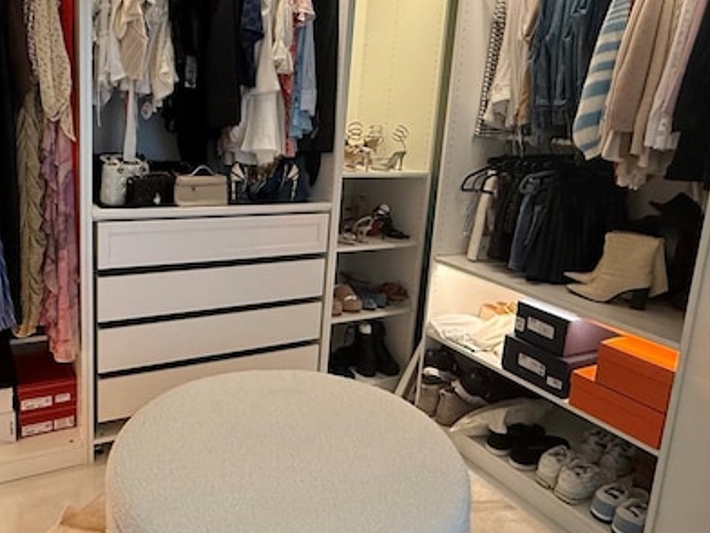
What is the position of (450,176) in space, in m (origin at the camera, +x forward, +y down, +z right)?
(2.36, -0.35, 0.36)

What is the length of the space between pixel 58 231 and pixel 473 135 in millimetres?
1555

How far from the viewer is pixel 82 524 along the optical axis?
67.7 inches

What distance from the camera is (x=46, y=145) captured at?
5.73ft

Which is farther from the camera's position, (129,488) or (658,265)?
(658,265)

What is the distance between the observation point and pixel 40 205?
1783mm

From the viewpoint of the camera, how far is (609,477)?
2063 millimetres

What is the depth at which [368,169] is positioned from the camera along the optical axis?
2533mm

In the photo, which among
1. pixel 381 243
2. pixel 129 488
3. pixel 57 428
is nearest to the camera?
pixel 129 488

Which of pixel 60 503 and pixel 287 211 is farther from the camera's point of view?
pixel 287 211

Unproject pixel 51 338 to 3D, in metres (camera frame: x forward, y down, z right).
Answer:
(1.92, 0.24, -1.02)

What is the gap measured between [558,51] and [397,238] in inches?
40.8

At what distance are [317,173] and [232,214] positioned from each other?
0.44 meters

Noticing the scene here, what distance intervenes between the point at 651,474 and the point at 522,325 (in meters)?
0.56

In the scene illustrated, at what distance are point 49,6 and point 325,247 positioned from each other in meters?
1.26

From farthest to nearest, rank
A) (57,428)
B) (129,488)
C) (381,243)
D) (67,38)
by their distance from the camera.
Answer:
(381,243)
(57,428)
(67,38)
(129,488)

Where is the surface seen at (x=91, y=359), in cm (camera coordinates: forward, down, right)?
(192, 31, -88)

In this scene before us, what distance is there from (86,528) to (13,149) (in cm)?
113

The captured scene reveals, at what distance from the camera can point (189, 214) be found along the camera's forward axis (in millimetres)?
1970

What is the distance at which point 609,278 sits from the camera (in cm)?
196

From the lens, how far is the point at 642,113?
1.70 metres

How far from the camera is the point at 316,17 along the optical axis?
2.11 m
